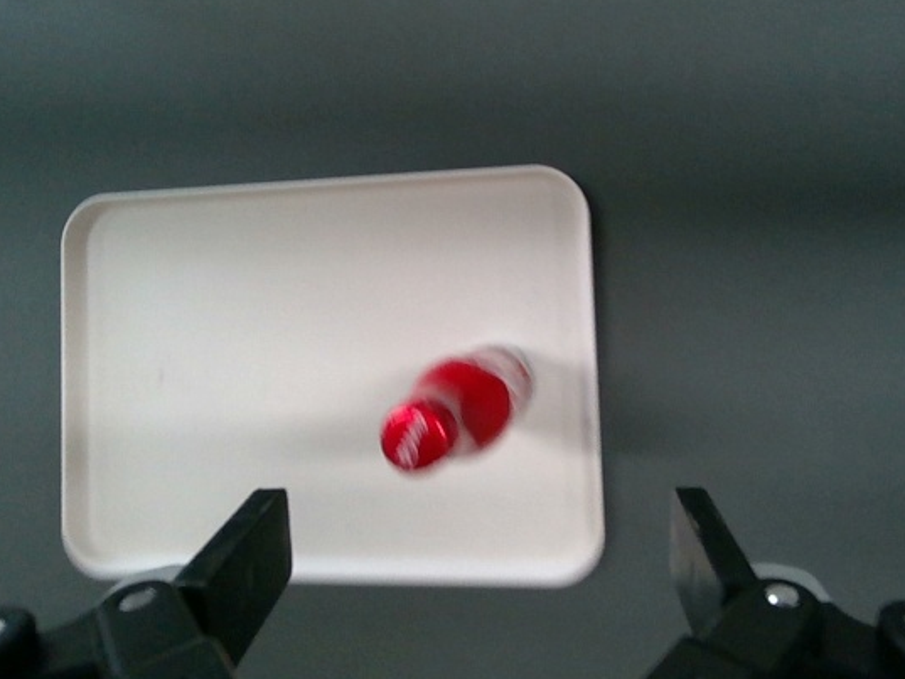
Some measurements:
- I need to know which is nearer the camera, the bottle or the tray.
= bottle
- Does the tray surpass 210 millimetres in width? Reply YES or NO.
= YES
